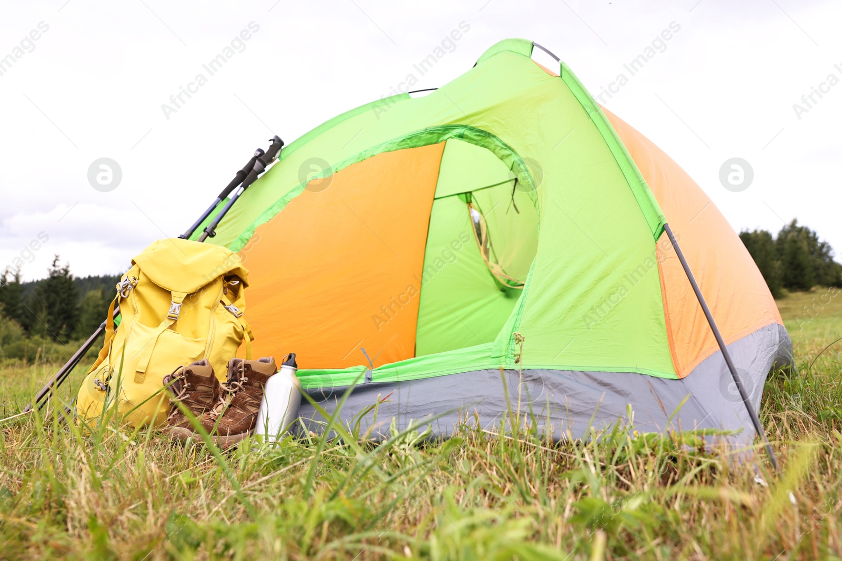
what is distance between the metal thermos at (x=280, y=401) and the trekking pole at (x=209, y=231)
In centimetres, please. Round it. 76 centimeters.
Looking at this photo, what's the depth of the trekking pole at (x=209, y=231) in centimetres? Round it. 185 centimeters.
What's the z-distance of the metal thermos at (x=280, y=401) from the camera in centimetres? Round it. 135 centimeters.
